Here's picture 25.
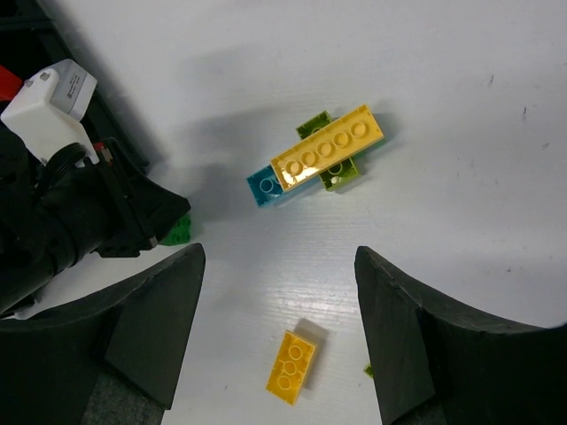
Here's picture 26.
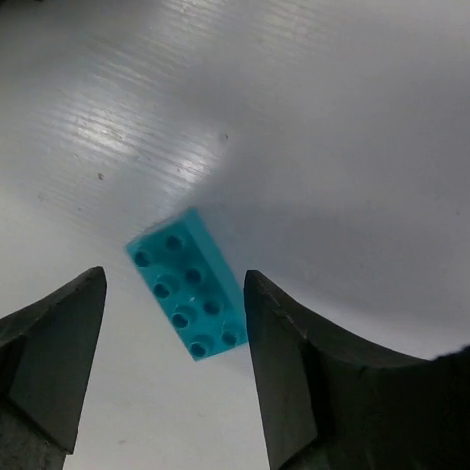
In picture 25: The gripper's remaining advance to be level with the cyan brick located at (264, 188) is 6 inches.
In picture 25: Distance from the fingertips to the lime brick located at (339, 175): 7 inches.
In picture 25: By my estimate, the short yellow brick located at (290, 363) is 13 inches from the camera.
